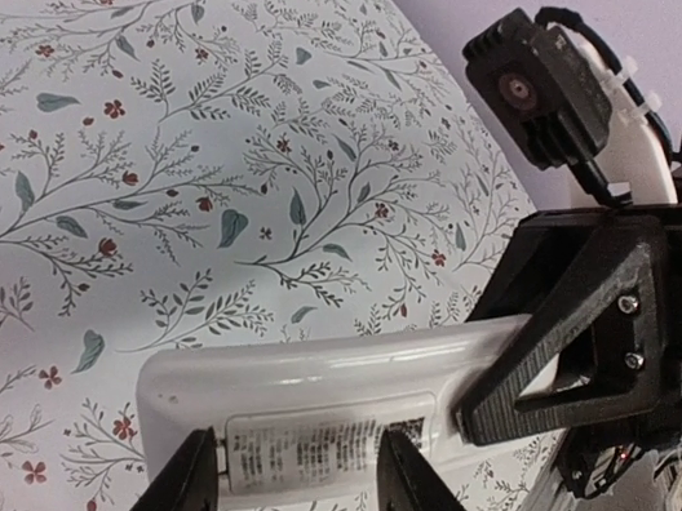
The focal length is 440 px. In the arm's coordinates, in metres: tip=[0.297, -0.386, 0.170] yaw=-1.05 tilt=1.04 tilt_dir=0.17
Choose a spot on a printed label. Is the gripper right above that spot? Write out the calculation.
Printed label: at (278, 452)
Going straight down, the gripper lands at: (285, 453)
Offset right in the picture ~ -0.001 m
Offset up in the picture ~ 0.000 m
Picture right, in the arm's axes = (cos(yaw), sin(yaw)) = (cos(-1.05), sin(-1.05)) = (0.498, -0.867)
Picture up, in the arm's axes = (-sin(yaw), cos(yaw)) = (0.867, 0.498)
Move = offset right * picture right + offset up * picture up = -0.001 * (0.498, -0.867) + 0.000 * (0.867, 0.498) = (0.000, 0.001) m
New position = tip + move = (0.297, -0.386) + (0.000, 0.001) = (0.297, -0.385) m
Length of the move = sqrt(0.000**2 + 0.001**2) = 0.001 m
Lined up (within 0.02 m)? 0.001 < 0.02, so yes
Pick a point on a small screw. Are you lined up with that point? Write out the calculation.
Small screw: at (628, 302)
Going straight down, the gripper lands at: (285, 453)
Offset right in the picture ~ 0.088 m
Offset up in the picture ~ 0.034 m
Picture right, in the arm's axes = (cos(yaw), sin(yaw)) = (cos(-1.05), sin(-1.05)) = (0.498, -0.867)
Picture up, in the arm's axes = (-sin(yaw), cos(yaw)) = (0.867, 0.498)
Move = offset right * picture right + offset up * picture up = 0.088 * (0.498, -0.867) + 0.034 * (0.867, 0.498) = (0.073, -0.059) m
New position = tip + move = (0.297, -0.386) + (0.073, -0.059) = (0.370, -0.445) m
Length of the move = sqrt(0.073**2 + (-0.059)**2) = 0.094 m
Lined up (within 0.02 m)? 0.094 >= 0.02, so no
